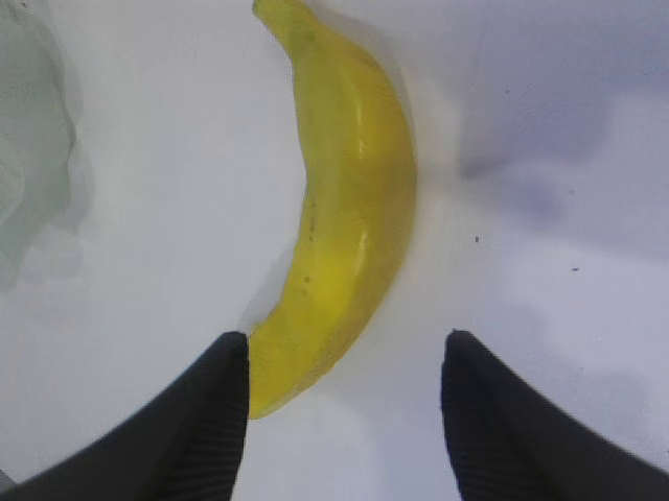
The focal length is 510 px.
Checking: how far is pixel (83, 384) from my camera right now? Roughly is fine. 40 centimeters
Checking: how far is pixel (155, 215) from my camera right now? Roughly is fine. 28 centimeters
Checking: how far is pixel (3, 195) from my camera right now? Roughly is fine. 32 centimeters
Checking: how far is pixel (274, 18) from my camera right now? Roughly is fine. 18 centimeters
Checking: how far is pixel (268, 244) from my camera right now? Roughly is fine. 24 centimeters
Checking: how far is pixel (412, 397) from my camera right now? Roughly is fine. 22 centimeters
